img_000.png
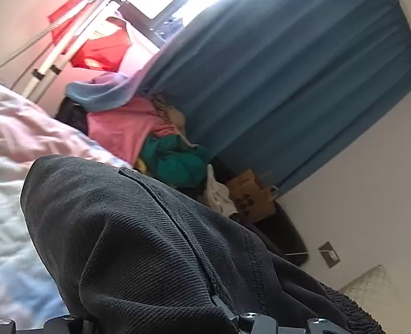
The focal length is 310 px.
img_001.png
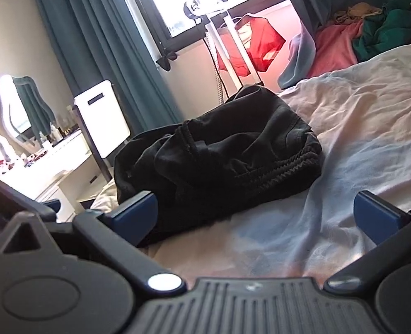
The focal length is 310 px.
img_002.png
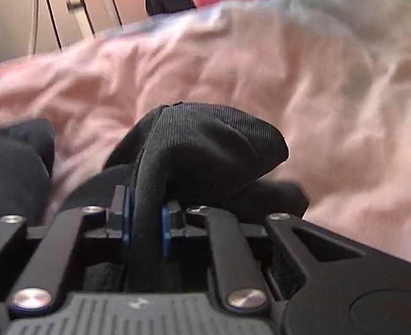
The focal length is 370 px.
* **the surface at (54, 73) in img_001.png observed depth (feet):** 7
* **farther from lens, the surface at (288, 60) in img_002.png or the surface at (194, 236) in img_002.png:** surface at (288, 60) in img_002.png
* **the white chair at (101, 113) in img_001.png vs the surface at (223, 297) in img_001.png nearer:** surface at (223, 297) in img_001.png
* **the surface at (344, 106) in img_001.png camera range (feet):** 2
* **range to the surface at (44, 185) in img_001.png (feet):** 5
